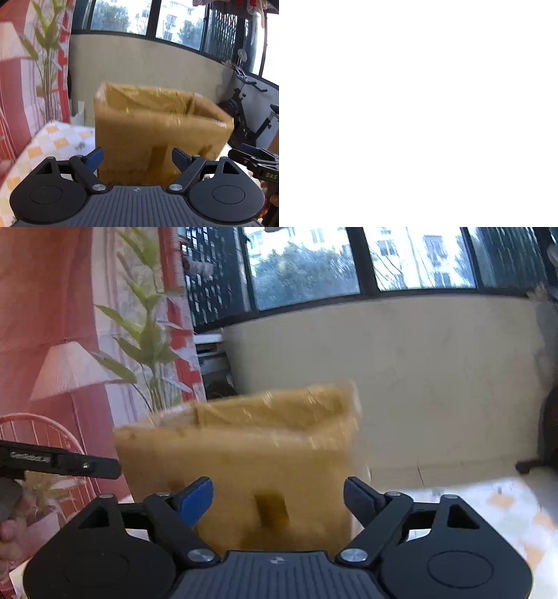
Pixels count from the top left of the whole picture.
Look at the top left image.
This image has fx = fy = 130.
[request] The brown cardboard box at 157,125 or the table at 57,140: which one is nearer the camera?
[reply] It's the brown cardboard box.
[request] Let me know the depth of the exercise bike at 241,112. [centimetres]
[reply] Depth: 118.6 centimetres.
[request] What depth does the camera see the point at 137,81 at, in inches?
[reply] Close to 55.3 inches.
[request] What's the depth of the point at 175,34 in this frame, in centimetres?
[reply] It's about 132.6 centimetres away.
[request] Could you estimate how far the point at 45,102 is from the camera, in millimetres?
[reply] Maybe 497 millimetres.
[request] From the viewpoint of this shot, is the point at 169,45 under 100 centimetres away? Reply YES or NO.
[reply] NO
